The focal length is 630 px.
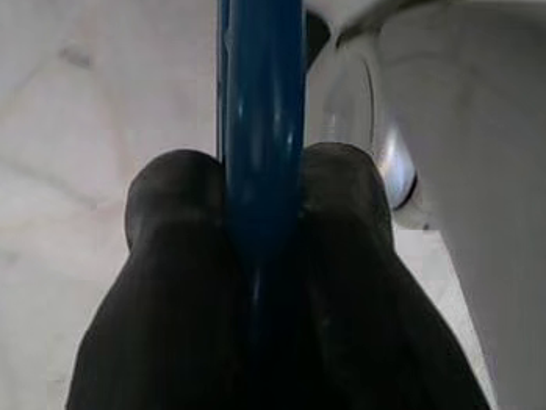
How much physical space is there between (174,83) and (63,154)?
5.14 inches

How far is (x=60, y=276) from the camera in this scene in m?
0.64

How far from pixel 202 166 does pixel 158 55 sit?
51.6 cm

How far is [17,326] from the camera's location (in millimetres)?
657

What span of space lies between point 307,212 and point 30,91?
563 millimetres

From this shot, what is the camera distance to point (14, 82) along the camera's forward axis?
574 mm

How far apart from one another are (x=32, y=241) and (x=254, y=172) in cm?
60.7

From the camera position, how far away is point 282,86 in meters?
0.07

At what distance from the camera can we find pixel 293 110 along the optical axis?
0.07m

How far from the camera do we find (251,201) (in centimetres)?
7.3

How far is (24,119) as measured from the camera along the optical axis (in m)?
0.59

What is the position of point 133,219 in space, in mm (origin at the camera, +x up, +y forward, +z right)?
(-2, 82, -18)

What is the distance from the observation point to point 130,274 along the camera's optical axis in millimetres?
69

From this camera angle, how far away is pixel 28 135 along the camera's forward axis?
591 millimetres

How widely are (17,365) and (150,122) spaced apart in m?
0.31

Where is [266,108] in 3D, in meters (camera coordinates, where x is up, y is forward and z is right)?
(0.010, 0.068, -0.001)

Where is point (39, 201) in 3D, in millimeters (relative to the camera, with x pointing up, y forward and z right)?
(3, 612, -234)

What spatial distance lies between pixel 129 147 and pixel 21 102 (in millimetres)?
113
